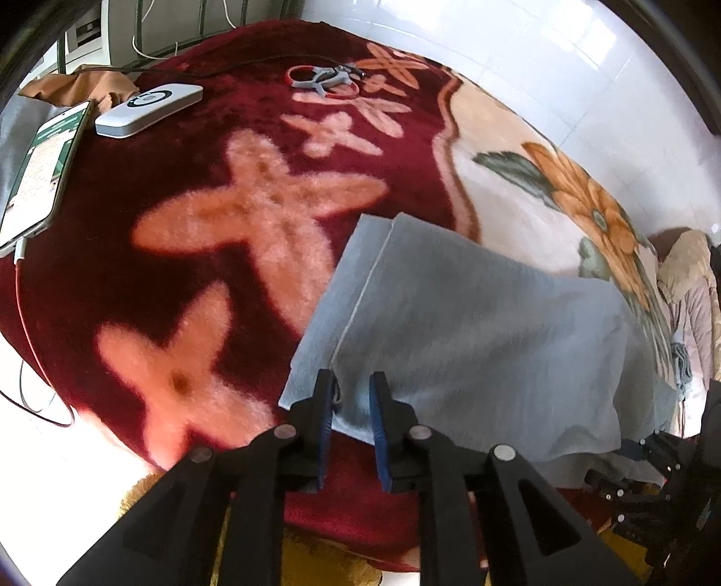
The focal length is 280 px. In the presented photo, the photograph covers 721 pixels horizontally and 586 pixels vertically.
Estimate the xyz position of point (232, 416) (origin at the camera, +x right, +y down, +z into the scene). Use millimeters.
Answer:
(-54, 50, 113)

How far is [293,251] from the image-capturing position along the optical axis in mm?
154

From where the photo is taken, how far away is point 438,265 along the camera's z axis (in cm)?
15.5

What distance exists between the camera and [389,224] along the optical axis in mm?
164

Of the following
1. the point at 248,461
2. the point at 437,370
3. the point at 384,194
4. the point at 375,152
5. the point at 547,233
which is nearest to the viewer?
the point at 248,461

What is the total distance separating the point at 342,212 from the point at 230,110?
0.514ft

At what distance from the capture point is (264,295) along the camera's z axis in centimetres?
14.0

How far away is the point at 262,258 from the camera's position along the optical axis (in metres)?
0.146

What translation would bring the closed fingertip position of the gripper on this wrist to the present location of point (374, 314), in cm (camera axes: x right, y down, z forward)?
(1.3, -3.2, 0.8)

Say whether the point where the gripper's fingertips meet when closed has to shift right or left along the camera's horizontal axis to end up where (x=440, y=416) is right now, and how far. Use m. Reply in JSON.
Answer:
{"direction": "right", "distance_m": 0.048}

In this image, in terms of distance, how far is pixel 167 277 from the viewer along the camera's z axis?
0.122m

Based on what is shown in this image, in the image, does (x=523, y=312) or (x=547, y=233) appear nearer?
(x=523, y=312)

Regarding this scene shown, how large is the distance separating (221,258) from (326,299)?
62mm

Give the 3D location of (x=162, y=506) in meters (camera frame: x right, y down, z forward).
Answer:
(-0.047, 0.050, 0.044)

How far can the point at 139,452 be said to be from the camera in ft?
0.312

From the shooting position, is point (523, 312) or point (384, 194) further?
point (384, 194)

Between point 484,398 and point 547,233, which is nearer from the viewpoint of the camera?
point 484,398

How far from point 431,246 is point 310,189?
0.092 metres

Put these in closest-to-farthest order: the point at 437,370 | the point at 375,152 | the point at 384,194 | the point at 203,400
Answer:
the point at 203,400 < the point at 437,370 < the point at 384,194 < the point at 375,152

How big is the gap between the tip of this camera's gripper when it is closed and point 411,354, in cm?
3.4

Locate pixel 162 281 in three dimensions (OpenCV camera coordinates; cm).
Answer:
(-9.7, -1.4, 12.0)

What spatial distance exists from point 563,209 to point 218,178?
506mm

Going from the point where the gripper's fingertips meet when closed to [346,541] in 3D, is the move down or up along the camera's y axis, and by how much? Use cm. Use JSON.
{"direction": "down", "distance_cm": 9.4}

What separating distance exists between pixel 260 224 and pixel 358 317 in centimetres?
8.1

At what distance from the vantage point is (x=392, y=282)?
0.478 ft

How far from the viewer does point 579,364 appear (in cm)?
16.1

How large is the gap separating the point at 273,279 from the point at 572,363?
0.732 feet
